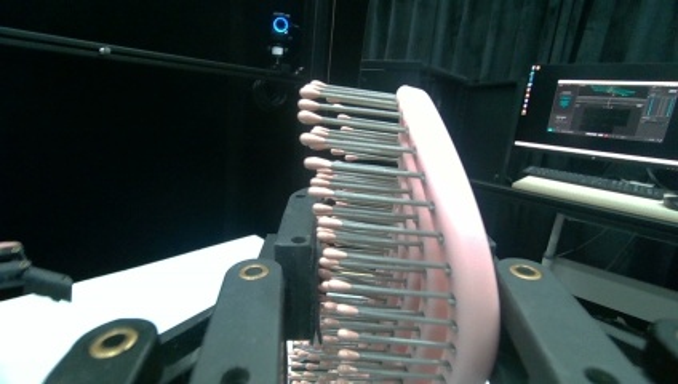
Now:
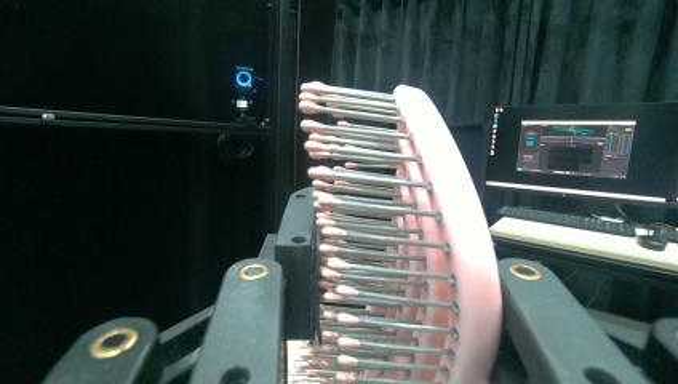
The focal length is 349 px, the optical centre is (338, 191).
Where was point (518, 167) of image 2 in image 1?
[549, 127]
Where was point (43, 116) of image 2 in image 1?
[101, 49]
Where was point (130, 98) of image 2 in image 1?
[174, 38]
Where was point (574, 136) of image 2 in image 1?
[613, 97]
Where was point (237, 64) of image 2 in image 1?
[274, 10]
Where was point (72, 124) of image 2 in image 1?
[125, 58]
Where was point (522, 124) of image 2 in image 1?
[558, 83]
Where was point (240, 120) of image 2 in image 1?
[275, 67]
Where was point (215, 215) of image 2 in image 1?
[248, 158]
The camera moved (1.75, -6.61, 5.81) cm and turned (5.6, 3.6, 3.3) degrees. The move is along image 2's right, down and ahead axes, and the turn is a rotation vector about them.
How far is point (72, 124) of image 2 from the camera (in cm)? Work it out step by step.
Match in image 1: (125, 58)
Lens distortion: small
With the camera's turn undone = (125, 58) rotated by (-5.6, -3.6, -3.3) degrees = (94, 104)
Parallax in x = 94 - 72 = 22 px
Pixels from centre = 94 - 338 = -244 px
Depth = (focal length * move right - pixels from centre * move ahead) / parallax = (349 * 1.75 - (-244) * 5.81) / 22 = (610.75 - (-1417.64)) / 22 = 2028.39 / 22 = 92.2 cm
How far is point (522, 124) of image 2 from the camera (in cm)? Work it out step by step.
Match in image 1: (558, 83)
Lens distortion: small
With the camera's turn undone = (558, 83) rotated by (-5.6, -3.6, -3.3) degrees = (518, 111)
Parallax in y = 111 - 124 = -13 px
Pixels from centre = 111 - 191 = -80 px
Depth = (focal length * move down - pixels from centre * move ahead) / parallax = (349 * (-6.61) - (-80) * 5.81) / (-13) = (-2306.89 - (-464.8)) / (-13) = -1842.09 / (-13) = 141.7 cm
